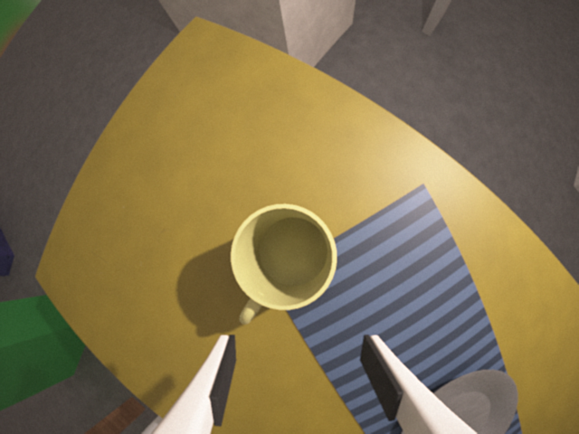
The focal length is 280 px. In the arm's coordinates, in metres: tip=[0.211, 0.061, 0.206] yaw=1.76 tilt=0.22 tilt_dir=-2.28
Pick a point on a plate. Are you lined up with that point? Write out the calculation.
Plate: at (481, 400)
Going straight down, the gripper lands at: (310, 280)
Error right in the image ≈ 0.244 m
Error up in the image ≈ -0.176 m
Image right, in the arm's axes = (cos(yaw), sin(yaw)) = (cos(1.76), sin(1.76)) = (-0.188, 0.982)
Image up, in the arm's axes = (-sin(yaw), cos(yaw)) = (-0.982, -0.188)
Move = error right * image right + error up * image up = 0.244 * (-0.188, 0.982) + (-0.176) * (-0.982, -0.188) = (0.127, 0.273) m
New position = tip + move = (0.211, 0.061) + (0.127, 0.273) = (0.338, 0.334) m
Length of the move = sqrt(0.127^2 + 0.273^2) = 0.301 m
Lined up (within 0.02 m)? 0.301 >= 0.02, so no
